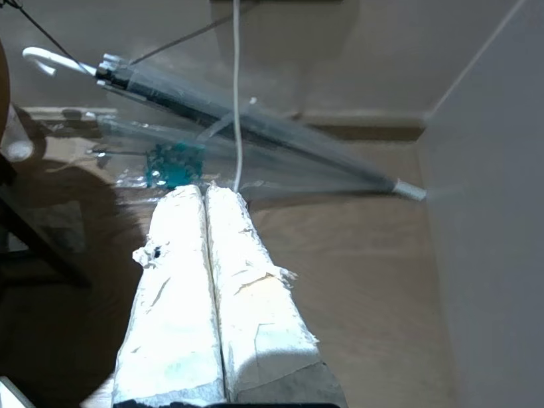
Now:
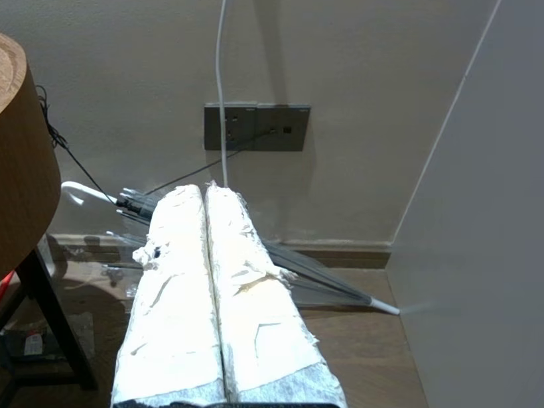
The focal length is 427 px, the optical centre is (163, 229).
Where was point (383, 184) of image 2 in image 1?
[440, 45]
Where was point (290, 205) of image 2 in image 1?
[314, 72]
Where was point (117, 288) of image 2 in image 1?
[105, 170]
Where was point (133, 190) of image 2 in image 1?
[117, 57]
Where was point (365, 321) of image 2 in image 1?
[385, 207]
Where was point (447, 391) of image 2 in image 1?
[466, 292]
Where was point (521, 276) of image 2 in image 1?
out of view
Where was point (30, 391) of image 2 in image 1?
[20, 290]
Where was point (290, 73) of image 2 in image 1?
out of view
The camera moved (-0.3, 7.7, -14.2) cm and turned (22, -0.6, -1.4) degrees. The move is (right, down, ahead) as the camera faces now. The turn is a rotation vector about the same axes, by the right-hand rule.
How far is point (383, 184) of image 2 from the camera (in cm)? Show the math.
Match in image 1: (440, 45)
Lens distortion: too large to triangulate
Depth ≈ 82.1 cm
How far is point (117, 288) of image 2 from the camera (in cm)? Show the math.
Match in image 1: (105, 170)
Lens distortion: small
Corrected for the turn = (105, 170) rotated by (-22, 0.6, 1.4) degrees = (108, 335)
Parallax in y = 335 - 288 = 47 px
Pixels from centre = 335 - 229 = 106 px
Depth = (focal length · move down - pixels from centre · move ahead) / parallax = (427 · 7.7 - 106 · (-14.2)) / 47 = (3287.9 - (-1505.2)) / 47 = 4793.1 / 47 = 102.0 cm
